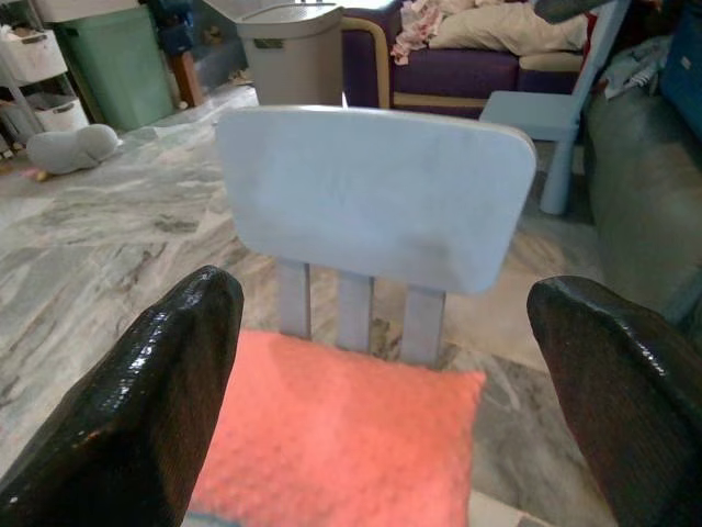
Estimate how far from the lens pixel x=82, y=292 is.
roughly 128.5 cm
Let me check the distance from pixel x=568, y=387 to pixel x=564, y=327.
roughly 1.2 cm
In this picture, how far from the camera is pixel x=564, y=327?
roughly 8.9 cm
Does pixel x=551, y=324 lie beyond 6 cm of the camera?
yes
